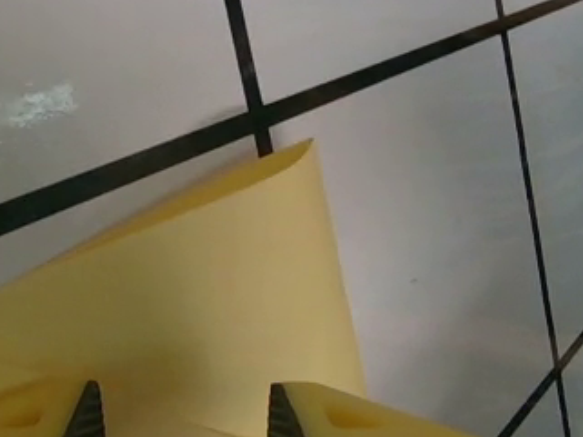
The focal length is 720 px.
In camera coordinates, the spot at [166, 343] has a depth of 11 centimeters.
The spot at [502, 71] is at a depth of 20 centimeters.
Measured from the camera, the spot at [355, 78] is 15 centimeters away.
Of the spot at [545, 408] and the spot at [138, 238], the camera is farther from the spot at [545, 408].
